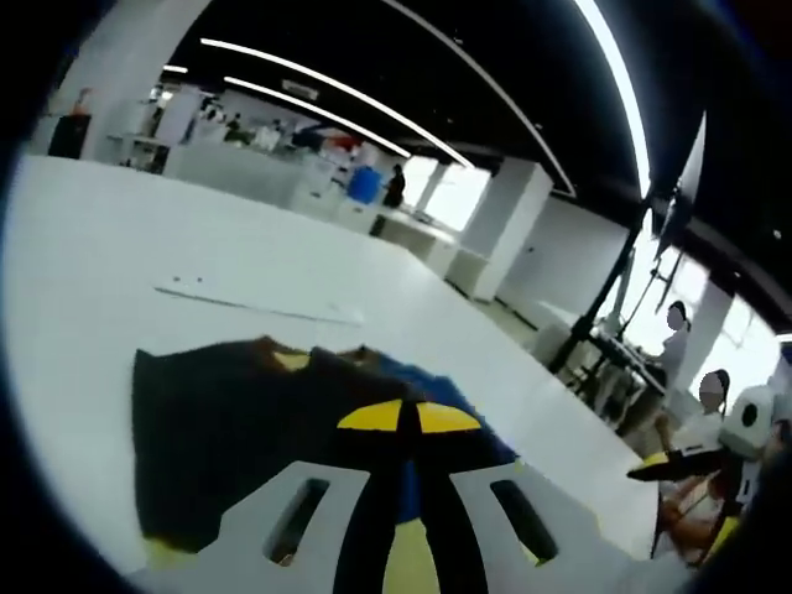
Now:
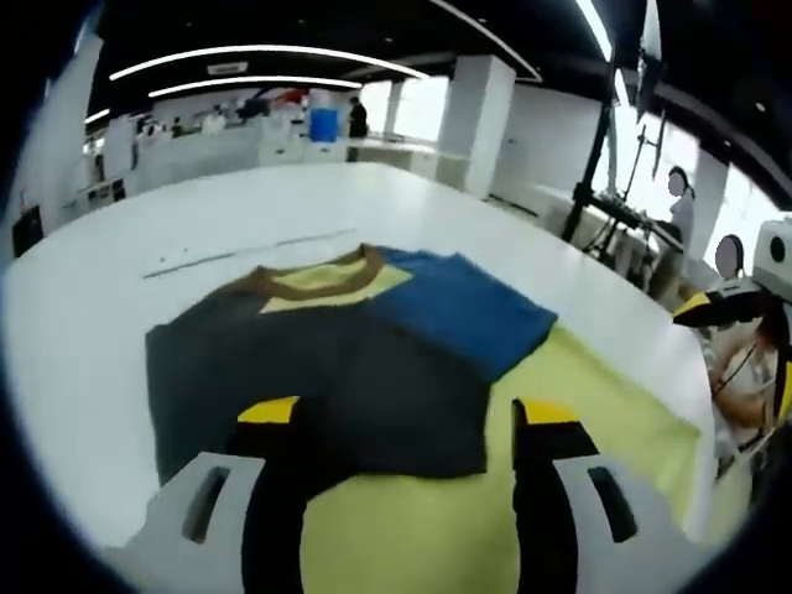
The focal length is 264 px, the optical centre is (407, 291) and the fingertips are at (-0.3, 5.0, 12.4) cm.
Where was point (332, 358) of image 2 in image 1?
[308, 458]
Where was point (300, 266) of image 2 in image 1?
[300, 349]
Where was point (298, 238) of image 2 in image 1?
[306, 315]
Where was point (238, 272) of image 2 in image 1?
[241, 332]
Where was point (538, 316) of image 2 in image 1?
[501, 455]
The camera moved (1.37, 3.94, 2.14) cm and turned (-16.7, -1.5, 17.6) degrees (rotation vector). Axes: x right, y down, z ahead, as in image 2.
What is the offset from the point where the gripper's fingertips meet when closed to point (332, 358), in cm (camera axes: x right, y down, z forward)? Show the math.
Same point in image 1: (308, 458)
Lens distortion: too large to triangulate
Estimated depth ~ 15.8 cm
Right of the camera ~ -4.7 cm
Down from the camera ~ 4.2 cm
Offset = (right, down, depth) - fingertips = (-4.7, 4.2, 15.8) - (-0.3, 5.0, 12.4) = (-4.4, -0.8, 3.4) cm
Between the fingers? no
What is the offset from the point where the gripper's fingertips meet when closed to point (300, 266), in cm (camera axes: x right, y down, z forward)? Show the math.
Same point in image 1: (300, 349)
Lens distortion: too large to triangulate
Estimated depth ~ 24.7 cm
Right of the camera ~ -10.7 cm
Down from the camera ~ -2.5 cm
Offset = (right, down, depth) - fingertips = (-10.7, -2.5, 24.7) - (-0.3, 5.0, 12.4) = (-10.4, -7.5, 12.3) cm
Between the fingers? no
